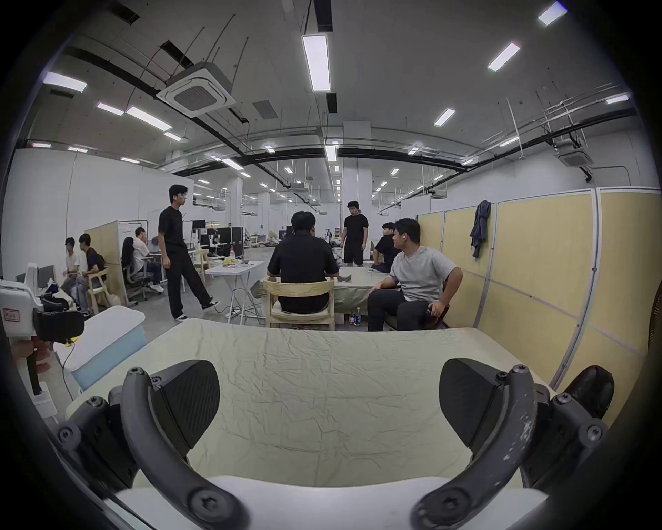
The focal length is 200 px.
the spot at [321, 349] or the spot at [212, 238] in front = The spot at [321, 349]
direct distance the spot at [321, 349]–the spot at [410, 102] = 23 ft
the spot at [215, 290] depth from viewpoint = 11 ft
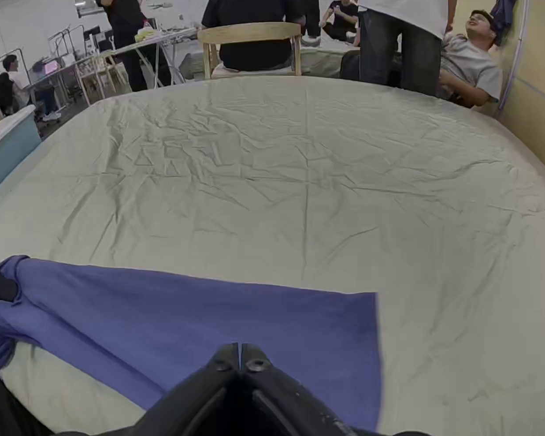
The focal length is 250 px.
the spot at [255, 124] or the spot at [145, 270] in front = The spot at [145, 270]
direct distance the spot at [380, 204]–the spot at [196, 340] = 1 ft
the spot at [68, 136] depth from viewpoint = 2 ft
